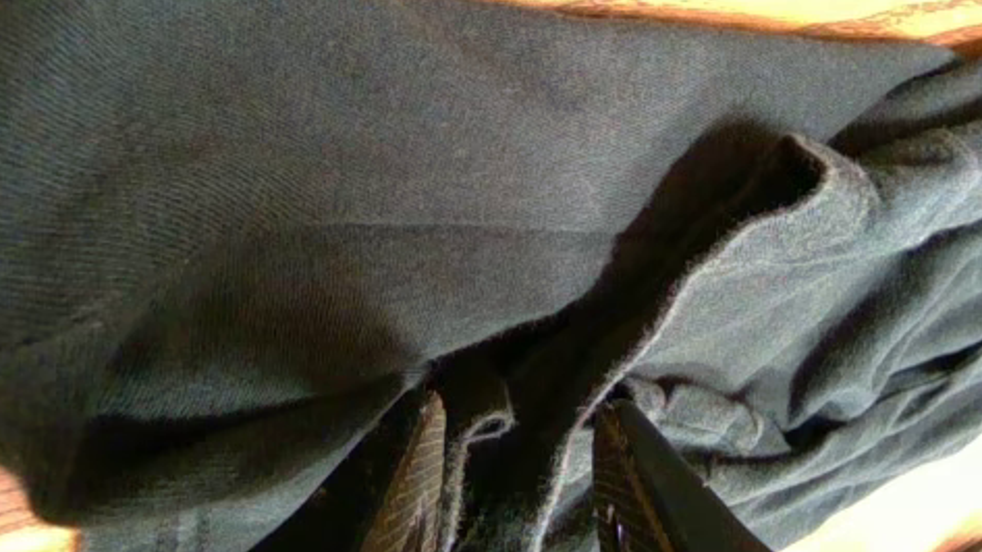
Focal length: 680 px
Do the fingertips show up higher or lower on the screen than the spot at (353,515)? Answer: Higher
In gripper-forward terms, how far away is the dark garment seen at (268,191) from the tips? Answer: Approximately 17 mm
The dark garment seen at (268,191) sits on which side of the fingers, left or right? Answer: Left
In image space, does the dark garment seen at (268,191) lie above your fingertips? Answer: Yes
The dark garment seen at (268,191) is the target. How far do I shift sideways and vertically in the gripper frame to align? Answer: Left by 36 mm, up by 28 mm
